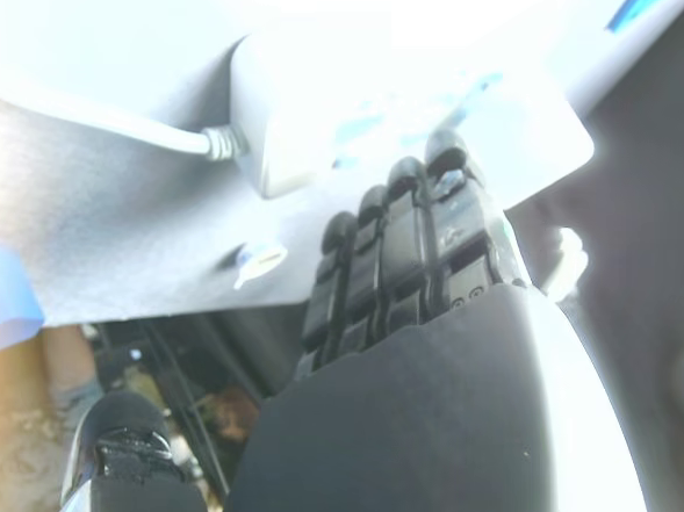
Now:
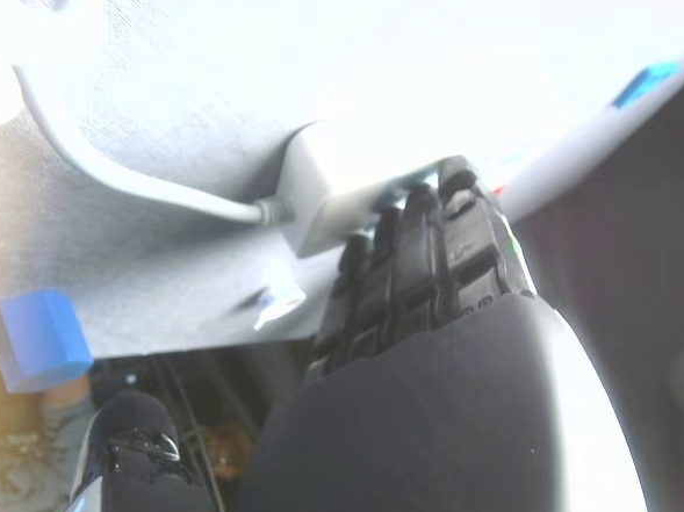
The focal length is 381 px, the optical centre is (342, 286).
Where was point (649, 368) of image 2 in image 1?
[647, 314]
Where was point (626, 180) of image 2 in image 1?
[624, 120]
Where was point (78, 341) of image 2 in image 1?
[25, 298]
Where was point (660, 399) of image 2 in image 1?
[657, 344]
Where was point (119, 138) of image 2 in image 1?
[16, 44]
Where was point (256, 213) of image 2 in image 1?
[203, 143]
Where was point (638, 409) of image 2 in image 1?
[635, 354]
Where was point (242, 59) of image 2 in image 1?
out of view
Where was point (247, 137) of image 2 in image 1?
[179, 47]
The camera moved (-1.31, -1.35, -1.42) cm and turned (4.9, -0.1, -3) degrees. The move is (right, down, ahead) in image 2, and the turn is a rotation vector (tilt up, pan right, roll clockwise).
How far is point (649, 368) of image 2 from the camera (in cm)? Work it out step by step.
In image 1: (647, 314)
Lens distortion: small
With the camera's turn undone = (647, 314) rotated by (-4.9, 0.1, 3) degrees = (649, 363)
Disparity in y = 363 - 368 = -5 px, too small to triangulate
Estimated depth: about 67.6 cm
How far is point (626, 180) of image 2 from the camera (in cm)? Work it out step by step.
In image 1: (624, 120)
Lens distortion: small
With the camera's turn undone = (624, 120) rotated by (-4.9, 0.1, 3) degrees = (624, 172)
Disparity in y = 172 - 180 = -8 px, too small to triangulate
Estimated depth: about 68.0 cm
